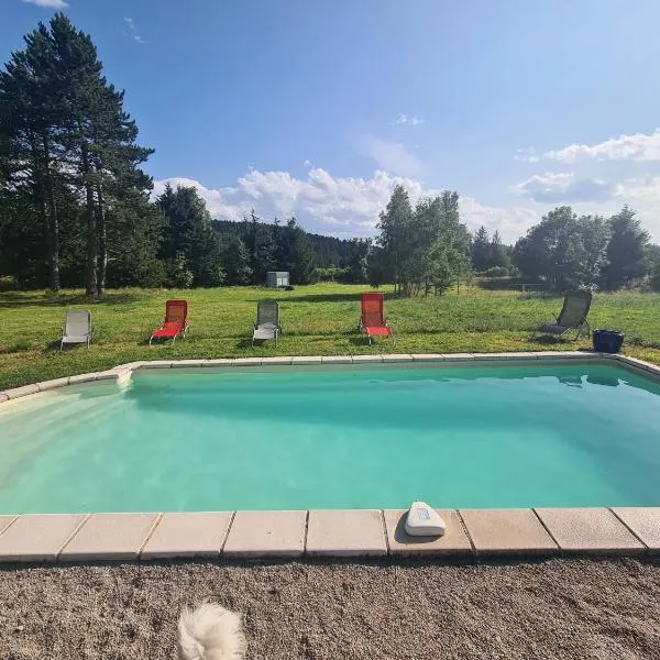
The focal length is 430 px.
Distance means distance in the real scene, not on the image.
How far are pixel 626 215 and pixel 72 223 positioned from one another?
39.7m

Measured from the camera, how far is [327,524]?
9.54 feet

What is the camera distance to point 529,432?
5.80 meters

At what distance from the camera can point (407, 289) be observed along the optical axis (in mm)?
25000

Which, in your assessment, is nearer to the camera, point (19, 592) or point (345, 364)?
point (19, 592)

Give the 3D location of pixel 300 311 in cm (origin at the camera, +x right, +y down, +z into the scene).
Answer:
(-105, -65, 1564)

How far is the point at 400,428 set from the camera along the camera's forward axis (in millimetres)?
5953

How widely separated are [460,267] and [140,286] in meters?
21.7

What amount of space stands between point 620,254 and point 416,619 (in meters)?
39.6

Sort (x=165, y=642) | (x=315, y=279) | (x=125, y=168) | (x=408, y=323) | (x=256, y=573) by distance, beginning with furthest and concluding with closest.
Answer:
1. (x=315, y=279)
2. (x=125, y=168)
3. (x=408, y=323)
4. (x=256, y=573)
5. (x=165, y=642)

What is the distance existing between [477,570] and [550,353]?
6.67m

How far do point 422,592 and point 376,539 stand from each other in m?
0.44

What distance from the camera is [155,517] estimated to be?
302 cm

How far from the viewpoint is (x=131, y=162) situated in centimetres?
2089

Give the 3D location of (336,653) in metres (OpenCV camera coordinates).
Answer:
(0.03, 1.50, 2.01)

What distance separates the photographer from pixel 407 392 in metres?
7.17

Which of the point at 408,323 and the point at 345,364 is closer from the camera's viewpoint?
the point at 345,364

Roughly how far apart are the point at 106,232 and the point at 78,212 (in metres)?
2.68

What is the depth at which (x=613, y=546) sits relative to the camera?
8.76 feet

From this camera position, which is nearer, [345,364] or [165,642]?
[165,642]

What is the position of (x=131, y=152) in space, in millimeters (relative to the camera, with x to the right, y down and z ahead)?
(-9267, -8291, 20234)

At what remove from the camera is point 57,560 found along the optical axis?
265 centimetres

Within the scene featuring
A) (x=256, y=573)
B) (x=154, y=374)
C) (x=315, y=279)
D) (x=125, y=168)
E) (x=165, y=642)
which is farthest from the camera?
(x=315, y=279)
